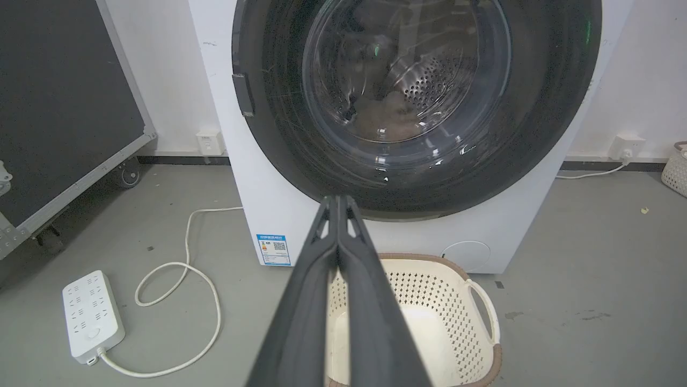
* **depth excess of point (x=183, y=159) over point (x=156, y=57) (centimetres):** 23.5
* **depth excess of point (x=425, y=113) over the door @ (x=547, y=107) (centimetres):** 9.7
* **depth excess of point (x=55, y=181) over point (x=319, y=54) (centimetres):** 29.1
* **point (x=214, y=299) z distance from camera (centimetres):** 64.6
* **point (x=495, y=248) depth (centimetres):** 61.3
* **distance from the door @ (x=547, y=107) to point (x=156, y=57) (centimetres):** 120.6
